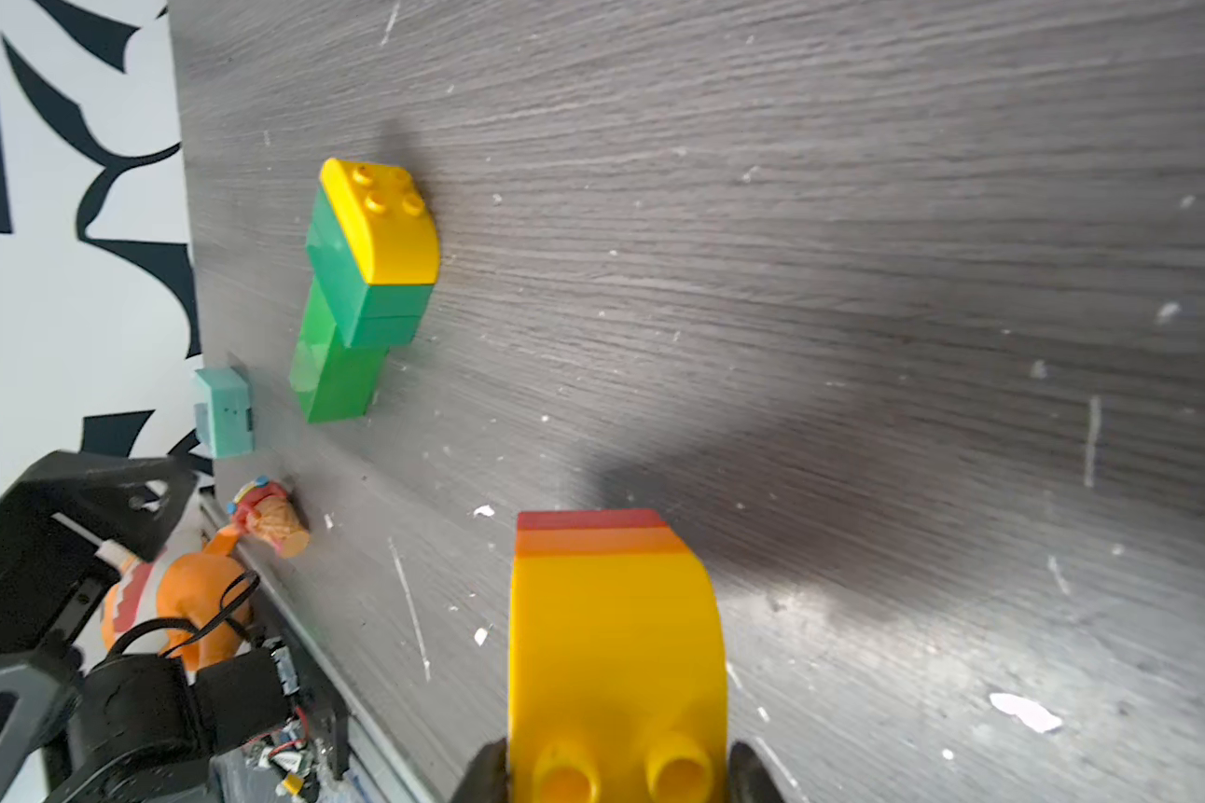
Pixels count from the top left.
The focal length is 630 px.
The camera's distance to the yellow top brick @ column 382, row 213 comes out to 0.269 meters.
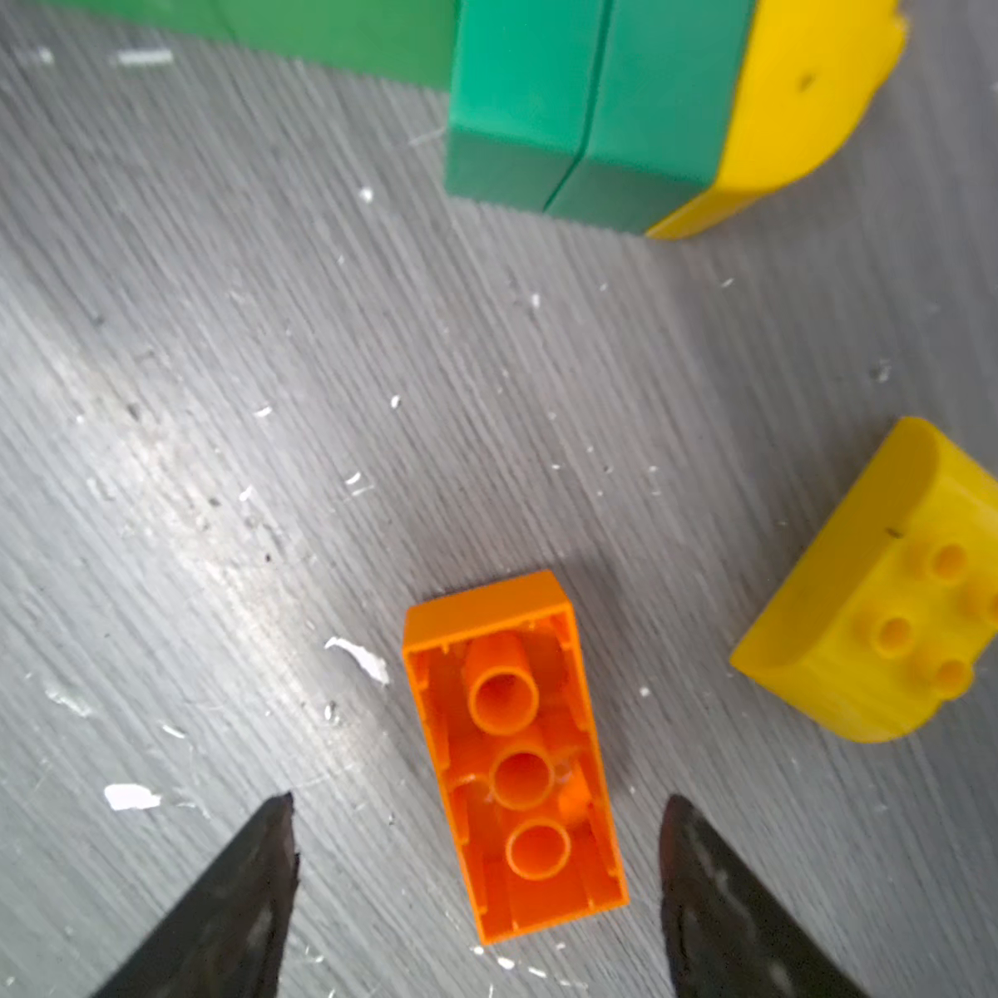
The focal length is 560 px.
The camera's distance to the orange lego brick @ column 491, row 642 comes out to 0.105 meters.
